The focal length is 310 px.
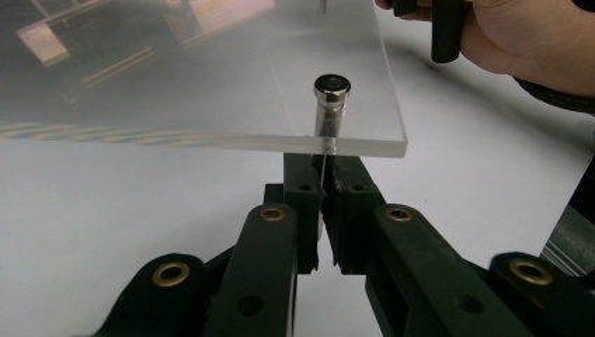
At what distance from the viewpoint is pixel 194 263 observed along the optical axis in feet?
0.20

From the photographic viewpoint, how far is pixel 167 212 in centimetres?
14.2

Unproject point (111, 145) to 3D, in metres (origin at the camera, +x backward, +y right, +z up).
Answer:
(-0.156, -0.096, 0.012)

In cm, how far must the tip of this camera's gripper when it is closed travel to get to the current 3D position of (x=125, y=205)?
9.2

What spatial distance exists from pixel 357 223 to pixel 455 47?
0.833ft

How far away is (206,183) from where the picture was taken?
15.7 centimetres

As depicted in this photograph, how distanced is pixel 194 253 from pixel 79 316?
45 millimetres

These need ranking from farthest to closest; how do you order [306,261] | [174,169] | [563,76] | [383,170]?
[563,76] → [383,170] → [174,169] → [306,261]

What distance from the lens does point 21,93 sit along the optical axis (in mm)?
160

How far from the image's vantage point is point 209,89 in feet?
0.65

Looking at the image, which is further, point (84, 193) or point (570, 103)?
point (570, 103)

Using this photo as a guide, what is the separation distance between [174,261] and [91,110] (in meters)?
0.15

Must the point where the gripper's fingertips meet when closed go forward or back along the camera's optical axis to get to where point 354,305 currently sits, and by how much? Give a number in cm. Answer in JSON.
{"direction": "forward", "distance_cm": 2.5}

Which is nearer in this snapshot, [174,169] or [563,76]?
[174,169]

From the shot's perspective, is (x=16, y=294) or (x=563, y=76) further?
(x=563, y=76)

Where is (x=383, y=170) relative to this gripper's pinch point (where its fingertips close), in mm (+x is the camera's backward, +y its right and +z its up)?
(-82, 46, 6)

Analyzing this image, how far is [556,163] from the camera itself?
25.7cm

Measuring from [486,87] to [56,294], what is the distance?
0.36 meters

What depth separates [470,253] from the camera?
174mm

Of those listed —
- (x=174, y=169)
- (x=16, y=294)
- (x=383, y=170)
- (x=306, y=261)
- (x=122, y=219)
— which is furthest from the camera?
(x=383, y=170)

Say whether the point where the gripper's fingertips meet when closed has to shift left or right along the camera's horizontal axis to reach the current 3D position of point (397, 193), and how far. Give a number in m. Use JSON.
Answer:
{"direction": "right", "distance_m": 0.052}

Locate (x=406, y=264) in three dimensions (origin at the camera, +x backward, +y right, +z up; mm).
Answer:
(-58, 21, -18)

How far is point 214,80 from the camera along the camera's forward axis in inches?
8.01

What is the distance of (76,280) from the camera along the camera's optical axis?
116 mm

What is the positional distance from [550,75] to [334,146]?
244 mm

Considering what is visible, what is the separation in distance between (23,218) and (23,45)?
12.1 cm

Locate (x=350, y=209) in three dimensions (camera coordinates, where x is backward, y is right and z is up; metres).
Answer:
(-0.079, 0.014, -0.011)
